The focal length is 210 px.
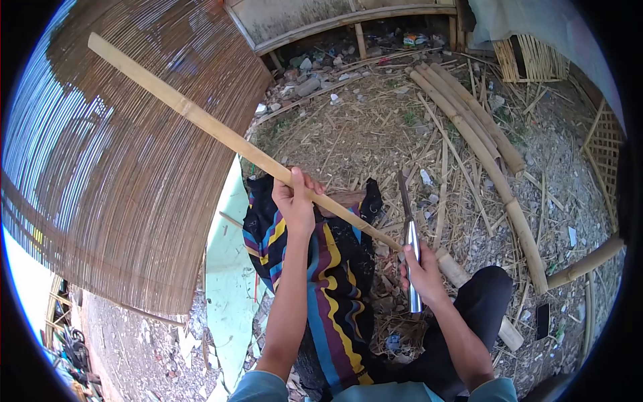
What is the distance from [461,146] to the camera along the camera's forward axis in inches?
36.71

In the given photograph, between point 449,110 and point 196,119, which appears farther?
point 449,110

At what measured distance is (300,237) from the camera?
336 millimetres

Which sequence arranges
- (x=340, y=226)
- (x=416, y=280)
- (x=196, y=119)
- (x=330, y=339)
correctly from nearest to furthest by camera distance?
(x=196, y=119), (x=416, y=280), (x=330, y=339), (x=340, y=226)

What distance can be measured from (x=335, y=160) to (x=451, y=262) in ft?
2.660

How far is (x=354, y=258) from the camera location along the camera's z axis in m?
0.799

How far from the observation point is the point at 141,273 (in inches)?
29.45

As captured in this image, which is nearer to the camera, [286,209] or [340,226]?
[286,209]

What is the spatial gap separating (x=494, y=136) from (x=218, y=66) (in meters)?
1.782

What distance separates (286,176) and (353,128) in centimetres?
100.5

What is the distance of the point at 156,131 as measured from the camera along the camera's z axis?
81.1 centimetres

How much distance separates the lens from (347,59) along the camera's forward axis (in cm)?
180.1

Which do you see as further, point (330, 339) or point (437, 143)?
point (437, 143)

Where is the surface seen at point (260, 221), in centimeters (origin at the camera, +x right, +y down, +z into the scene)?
(-32.0, 16.0, 111.3)

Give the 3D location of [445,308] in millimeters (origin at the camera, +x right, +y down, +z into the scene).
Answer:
(214, 194, 254)

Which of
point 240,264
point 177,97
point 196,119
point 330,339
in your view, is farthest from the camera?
point 240,264

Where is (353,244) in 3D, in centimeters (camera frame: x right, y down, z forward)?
(15.0, 21.5, 82.0)

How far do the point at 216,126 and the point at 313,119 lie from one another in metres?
1.257

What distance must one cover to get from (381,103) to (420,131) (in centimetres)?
37.0

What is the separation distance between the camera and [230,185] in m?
1.380

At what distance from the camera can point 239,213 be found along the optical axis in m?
1.243

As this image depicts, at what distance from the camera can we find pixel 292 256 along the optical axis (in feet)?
1.104

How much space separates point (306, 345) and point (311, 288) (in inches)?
5.18
